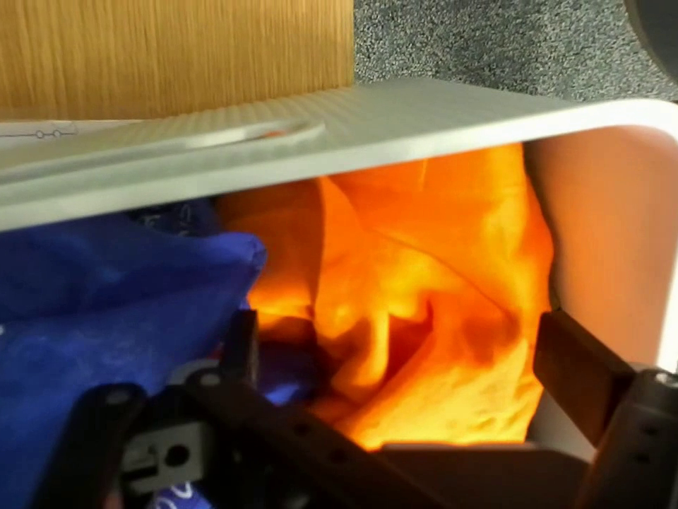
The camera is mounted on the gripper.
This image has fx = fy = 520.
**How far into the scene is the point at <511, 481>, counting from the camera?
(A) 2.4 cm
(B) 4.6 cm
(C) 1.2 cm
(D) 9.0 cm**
D

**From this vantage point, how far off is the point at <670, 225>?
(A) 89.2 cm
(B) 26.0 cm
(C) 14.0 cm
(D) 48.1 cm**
C

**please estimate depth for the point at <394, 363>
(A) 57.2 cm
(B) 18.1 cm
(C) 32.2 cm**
B

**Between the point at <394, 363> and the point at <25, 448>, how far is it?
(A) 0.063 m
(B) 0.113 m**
B

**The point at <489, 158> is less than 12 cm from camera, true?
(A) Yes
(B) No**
B

